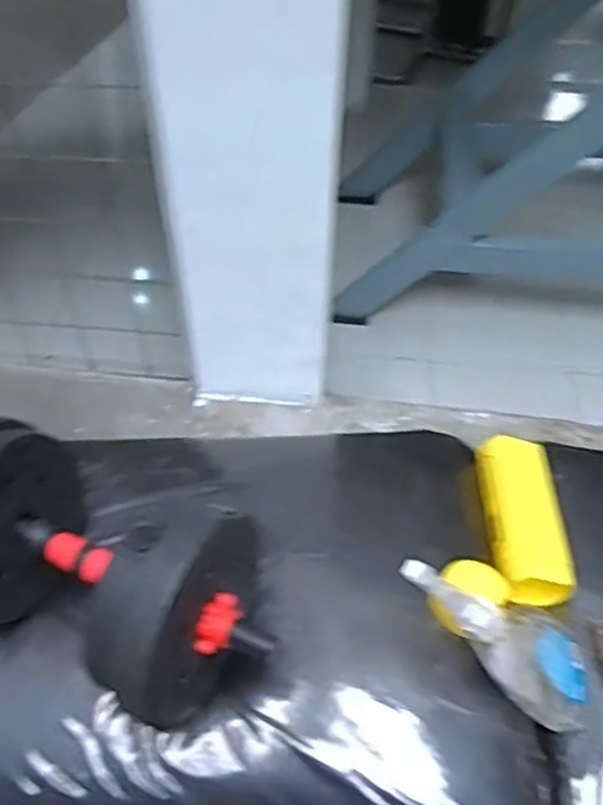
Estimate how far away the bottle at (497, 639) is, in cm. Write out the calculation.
Opposite edges: (416, 560), (566, 732)
True size ≈ 20.7 cm
Apparent size = √((566 − 416)² + (732 − 560)²) = 228 px
Focal length ≈ 750 px
Distance from the camera = focal length × true size ÷ apparent size = 750 × 20.7 ÷ 228 = 68.1 cm
